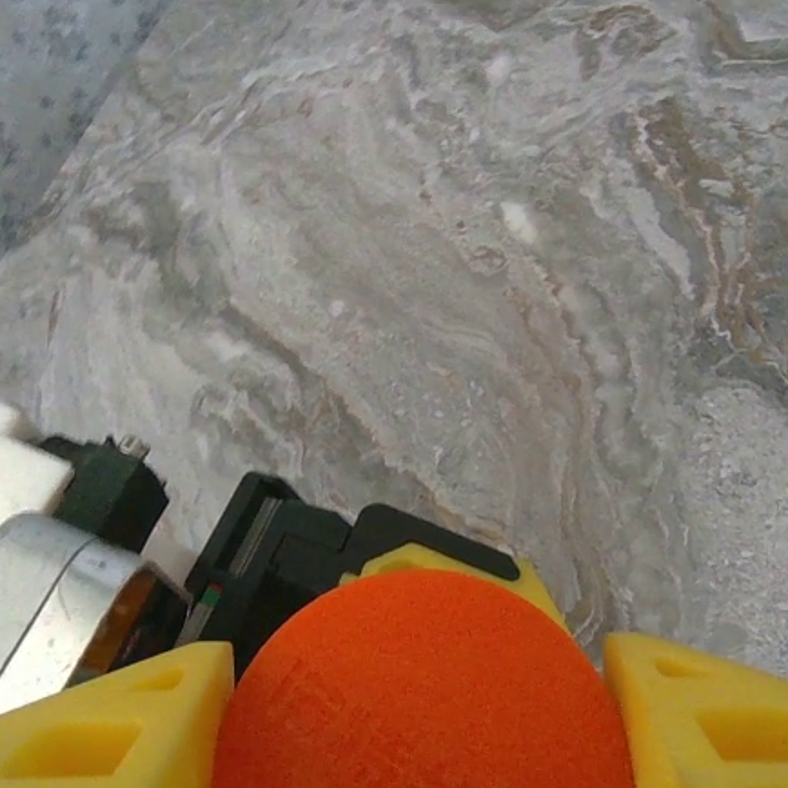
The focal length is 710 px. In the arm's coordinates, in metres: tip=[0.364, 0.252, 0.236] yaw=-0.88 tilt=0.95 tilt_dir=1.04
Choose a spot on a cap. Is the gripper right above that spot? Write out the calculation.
Cap: pixel (423, 687)
Spot straight below the gripper: (415, 674)
Error right in the image ≈ 0.007 m
Error up in the image ≈ -0.002 m
Image right, in the arm's axes = (cos(yaw), sin(yaw)) = (cos(-0.88), sin(-0.88)) = (0.637, -0.771)
Image up, in the arm's axes = (-sin(yaw), cos(yaw)) = (0.771, 0.637)
Move = error right × image right + error up × image up = 0.007 × (0.637, -0.771) + (-0.002) × (0.771, 0.637) = (0.003, -0.007) m
New position = tip + move = (0.364, 0.252) + (0.003, -0.007) = (0.367, 0.245) m
Distance to move = √(0.003² + (-0.007)²) = 0.008 m
Lined up (within 0.02 m)? 0.008 < 0.02, so yes
